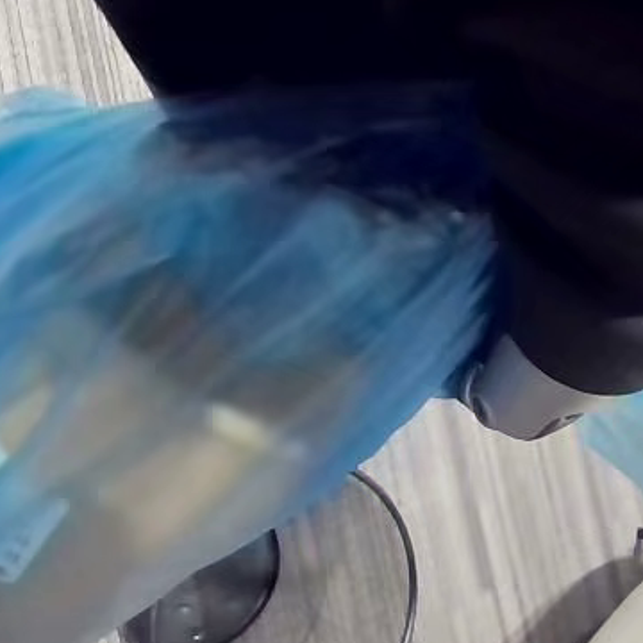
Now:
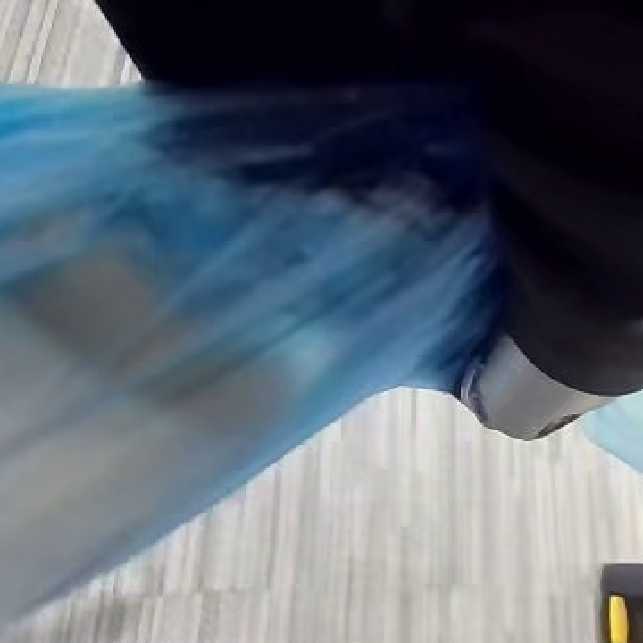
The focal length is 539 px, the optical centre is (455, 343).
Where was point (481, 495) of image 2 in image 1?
hidden
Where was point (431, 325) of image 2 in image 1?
moved
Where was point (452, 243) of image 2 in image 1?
moved
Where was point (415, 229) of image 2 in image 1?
moved
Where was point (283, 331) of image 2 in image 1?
moved
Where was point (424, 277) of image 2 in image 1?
moved
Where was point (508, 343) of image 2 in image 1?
on the gripper
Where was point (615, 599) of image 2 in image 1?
out of view
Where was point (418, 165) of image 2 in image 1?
on the gripper
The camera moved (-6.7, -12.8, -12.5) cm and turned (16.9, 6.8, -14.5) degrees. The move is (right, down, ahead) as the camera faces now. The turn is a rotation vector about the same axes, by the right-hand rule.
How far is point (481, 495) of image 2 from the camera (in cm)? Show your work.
In image 1: hidden, so can't triangulate
Estimated depth ≈ 113.0 cm
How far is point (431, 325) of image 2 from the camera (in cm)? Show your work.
In image 1: it moved, so can't triangulate
Estimated depth ≈ 8.8 cm
